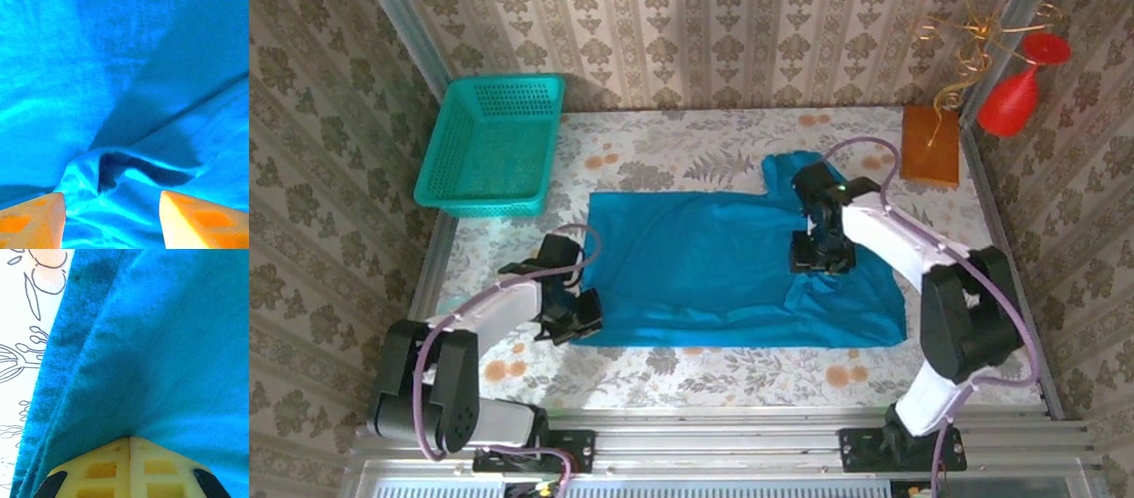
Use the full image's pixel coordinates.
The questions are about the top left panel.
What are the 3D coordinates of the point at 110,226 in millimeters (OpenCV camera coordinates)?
(-12, 82, 161)

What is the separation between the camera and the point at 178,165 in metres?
0.139

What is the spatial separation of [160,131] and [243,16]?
8.5 cm

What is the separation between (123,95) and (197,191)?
3.81 inches

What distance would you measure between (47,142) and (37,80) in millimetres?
46

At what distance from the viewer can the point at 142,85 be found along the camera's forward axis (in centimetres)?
13.5

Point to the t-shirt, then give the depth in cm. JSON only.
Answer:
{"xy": [98, 171], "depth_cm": 13.5}

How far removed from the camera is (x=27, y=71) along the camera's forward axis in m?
0.130

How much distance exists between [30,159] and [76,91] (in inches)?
2.62

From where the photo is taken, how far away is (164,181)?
14.7 cm

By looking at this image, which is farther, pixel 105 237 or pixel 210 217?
pixel 105 237

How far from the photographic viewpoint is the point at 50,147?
0.491 ft

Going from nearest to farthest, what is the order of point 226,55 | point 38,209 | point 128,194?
point 38,209
point 226,55
point 128,194

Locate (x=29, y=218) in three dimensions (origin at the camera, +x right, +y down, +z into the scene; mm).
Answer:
(-33, 33, 68)

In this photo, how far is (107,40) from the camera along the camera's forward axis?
125mm

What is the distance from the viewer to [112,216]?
6.28 inches

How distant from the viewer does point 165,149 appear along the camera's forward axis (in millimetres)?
140
